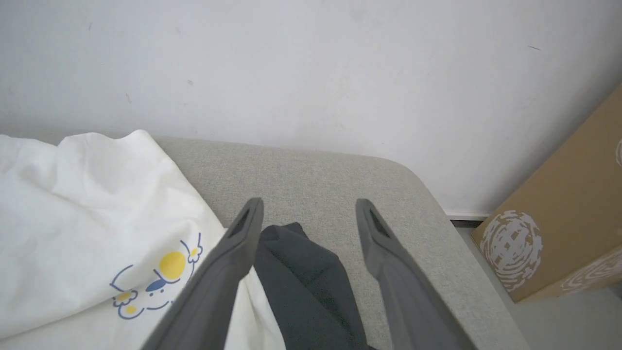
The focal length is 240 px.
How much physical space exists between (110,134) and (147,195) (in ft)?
1.206

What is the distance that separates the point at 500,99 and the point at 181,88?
27.49 inches

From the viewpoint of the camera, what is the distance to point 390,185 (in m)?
0.407

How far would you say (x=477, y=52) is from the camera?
466 mm

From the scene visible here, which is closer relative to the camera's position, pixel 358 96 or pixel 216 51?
pixel 216 51

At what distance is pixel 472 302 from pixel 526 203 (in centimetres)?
57.5

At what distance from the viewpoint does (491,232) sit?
74.7cm

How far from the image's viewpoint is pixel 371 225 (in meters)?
0.093

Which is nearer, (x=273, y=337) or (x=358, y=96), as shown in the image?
(x=273, y=337)

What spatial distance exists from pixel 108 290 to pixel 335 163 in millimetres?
334

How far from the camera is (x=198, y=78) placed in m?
0.457

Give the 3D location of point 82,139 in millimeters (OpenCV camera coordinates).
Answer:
(-291, -45, 299)

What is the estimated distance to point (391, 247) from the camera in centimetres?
8.1

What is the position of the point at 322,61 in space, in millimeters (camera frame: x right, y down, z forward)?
(25, -216, 455)

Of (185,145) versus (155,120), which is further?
(155,120)

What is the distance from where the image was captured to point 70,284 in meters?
0.183

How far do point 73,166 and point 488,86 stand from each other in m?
0.737

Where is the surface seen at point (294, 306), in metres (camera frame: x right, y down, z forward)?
(-0.013, 0.109, 0.198)

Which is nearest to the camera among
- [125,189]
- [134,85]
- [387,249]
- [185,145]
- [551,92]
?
[387,249]

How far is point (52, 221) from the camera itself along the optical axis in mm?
223

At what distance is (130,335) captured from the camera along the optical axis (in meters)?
0.173

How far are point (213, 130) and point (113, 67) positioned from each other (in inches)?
8.11

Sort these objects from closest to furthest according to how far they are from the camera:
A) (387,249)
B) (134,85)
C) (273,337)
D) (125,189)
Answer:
(387,249)
(273,337)
(125,189)
(134,85)
